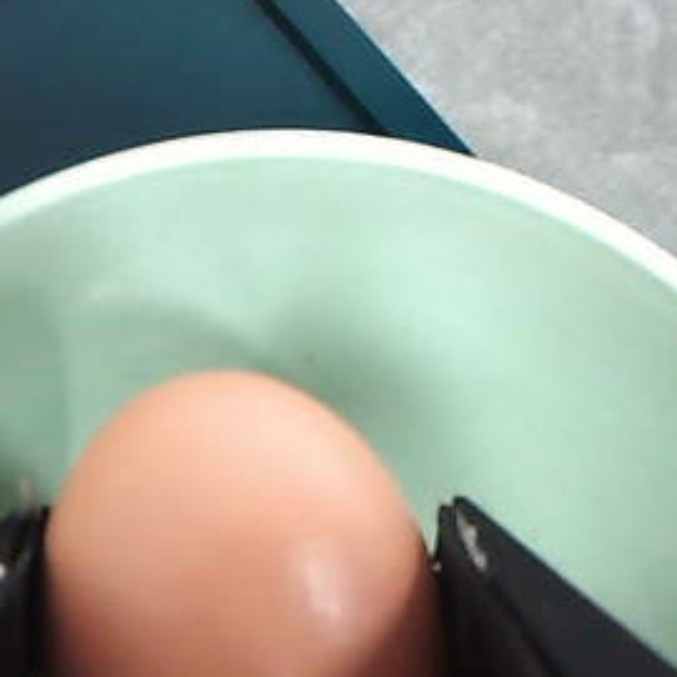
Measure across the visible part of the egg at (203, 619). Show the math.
True size: about 3.8 cm
Opposite edges: (43, 619), (440, 619)
Size in pixels = 440 - 43 = 397 px
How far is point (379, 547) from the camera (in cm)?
10.6
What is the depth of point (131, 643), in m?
0.100
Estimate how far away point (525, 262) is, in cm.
14.3
